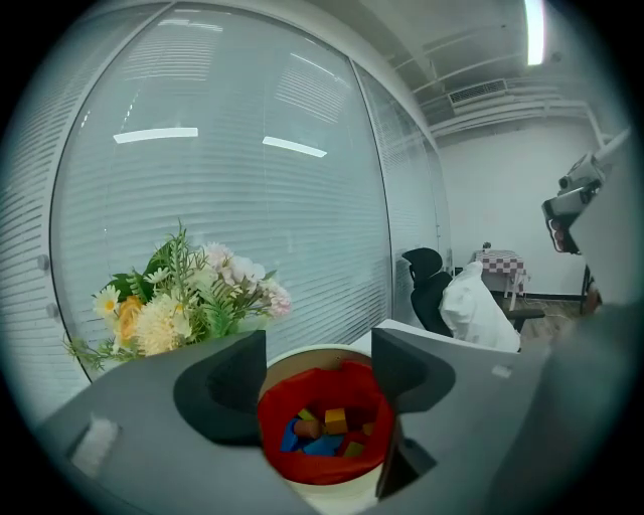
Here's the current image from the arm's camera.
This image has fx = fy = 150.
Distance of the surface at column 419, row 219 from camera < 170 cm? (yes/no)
yes
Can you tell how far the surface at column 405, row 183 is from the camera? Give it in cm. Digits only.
81.6
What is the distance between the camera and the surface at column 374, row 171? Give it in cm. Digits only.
61.8
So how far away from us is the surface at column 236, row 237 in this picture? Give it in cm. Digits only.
31.0
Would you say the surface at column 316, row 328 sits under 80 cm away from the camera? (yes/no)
yes
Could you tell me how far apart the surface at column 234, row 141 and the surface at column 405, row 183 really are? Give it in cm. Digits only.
90.9
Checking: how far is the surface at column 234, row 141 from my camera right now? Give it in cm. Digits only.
28.6
